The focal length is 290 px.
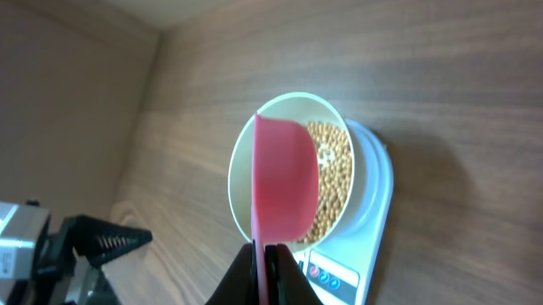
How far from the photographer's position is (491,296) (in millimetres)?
242

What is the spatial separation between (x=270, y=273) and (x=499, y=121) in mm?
285

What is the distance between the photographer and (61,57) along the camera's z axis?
2.563ft

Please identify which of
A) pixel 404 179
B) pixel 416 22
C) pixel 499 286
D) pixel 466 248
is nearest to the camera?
pixel 499 286

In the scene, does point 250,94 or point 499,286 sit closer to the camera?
point 499,286

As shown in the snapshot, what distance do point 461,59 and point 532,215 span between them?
0.159 metres

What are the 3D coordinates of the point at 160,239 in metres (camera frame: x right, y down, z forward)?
(-0.257, 0.202, 0.658)

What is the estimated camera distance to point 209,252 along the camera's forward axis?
1.701ft

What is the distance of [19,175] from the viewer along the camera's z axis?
0.765 m

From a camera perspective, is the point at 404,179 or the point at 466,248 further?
the point at 404,179

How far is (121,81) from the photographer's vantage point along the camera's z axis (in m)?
0.886

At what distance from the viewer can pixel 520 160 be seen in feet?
0.814

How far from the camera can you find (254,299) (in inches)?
2.76

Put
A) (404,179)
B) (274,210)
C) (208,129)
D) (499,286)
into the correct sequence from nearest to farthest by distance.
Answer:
(274,210)
(499,286)
(404,179)
(208,129)

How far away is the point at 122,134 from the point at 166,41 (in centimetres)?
32.7

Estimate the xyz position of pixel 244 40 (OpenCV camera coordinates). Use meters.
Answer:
(-0.055, -0.228, 0.581)

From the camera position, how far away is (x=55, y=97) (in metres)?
0.787

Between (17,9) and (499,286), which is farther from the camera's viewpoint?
(17,9)

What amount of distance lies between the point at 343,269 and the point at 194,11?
71.3 centimetres

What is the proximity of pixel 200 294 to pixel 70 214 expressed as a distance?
598 millimetres

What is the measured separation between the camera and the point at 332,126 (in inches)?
12.60

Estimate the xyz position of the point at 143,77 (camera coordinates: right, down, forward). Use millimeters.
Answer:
(-418, -245, 927)

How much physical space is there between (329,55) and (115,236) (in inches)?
14.17
